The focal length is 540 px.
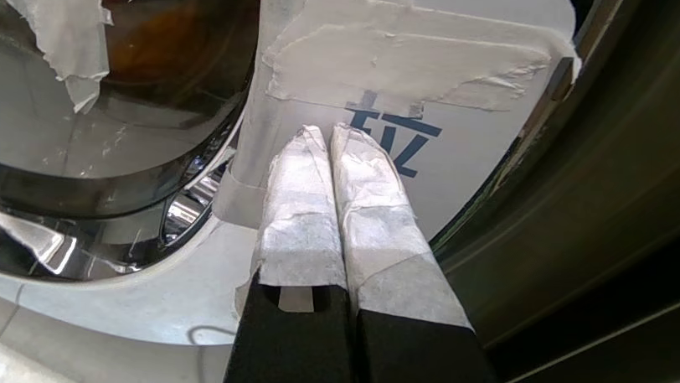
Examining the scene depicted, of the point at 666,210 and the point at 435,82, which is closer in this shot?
the point at 435,82

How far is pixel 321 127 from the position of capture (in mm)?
144

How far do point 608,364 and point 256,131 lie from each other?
0.171 m

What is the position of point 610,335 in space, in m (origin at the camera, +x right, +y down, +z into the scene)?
(0.104, 0.055, 0.225)

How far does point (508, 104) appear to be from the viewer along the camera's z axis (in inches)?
5.32

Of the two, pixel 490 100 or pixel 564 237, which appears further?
pixel 564 237

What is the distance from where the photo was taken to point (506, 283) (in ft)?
0.728

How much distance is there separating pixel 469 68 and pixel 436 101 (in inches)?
0.46

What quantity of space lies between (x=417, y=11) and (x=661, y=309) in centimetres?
15.0

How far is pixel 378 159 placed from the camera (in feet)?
0.417

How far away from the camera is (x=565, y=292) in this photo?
22.7 centimetres

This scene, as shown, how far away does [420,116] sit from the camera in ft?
0.457

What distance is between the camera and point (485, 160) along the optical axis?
0.482 ft

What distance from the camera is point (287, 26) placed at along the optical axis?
12.5cm

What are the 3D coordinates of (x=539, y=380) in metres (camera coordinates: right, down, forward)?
(0.089, 0.084, 0.259)

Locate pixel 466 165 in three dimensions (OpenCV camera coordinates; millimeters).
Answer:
(33, -7, 149)

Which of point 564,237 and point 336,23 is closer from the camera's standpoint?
point 336,23

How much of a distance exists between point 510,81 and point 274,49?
2.21 inches

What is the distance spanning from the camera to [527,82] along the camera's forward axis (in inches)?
5.16

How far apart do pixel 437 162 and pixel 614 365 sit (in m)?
0.133

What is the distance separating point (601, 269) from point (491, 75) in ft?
0.375
